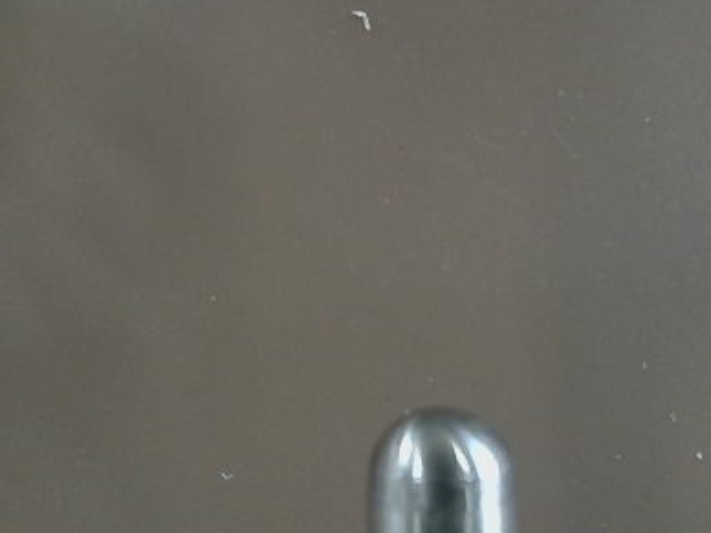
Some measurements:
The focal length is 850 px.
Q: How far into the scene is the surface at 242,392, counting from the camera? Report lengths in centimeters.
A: 23.4cm.
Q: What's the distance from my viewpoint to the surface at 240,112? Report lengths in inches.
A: 9.7in.
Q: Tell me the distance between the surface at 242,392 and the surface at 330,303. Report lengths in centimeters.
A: 3.4cm.
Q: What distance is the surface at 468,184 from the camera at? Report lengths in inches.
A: 9.5in.
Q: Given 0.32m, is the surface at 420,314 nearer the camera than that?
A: Yes.
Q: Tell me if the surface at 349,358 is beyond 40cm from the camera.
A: No.
